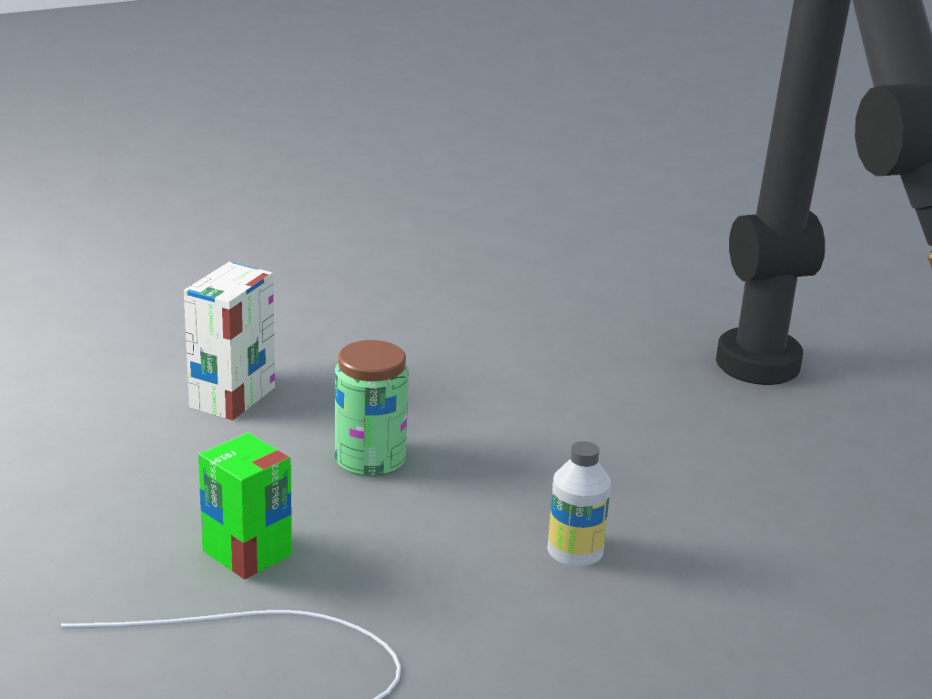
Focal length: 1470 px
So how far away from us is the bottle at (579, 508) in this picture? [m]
Looks like 1.54 m.
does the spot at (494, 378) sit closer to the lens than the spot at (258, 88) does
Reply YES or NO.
YES
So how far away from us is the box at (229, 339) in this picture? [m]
Its depth is about 1.76 m.
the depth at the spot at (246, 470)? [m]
Depth: 1.49 m.
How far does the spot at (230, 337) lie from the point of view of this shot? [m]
Roughly 1.76 m from the viewpoint.
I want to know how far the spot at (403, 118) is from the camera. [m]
I'd say 2.87 m.
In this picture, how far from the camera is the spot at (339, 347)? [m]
I'd say 2.00 m.
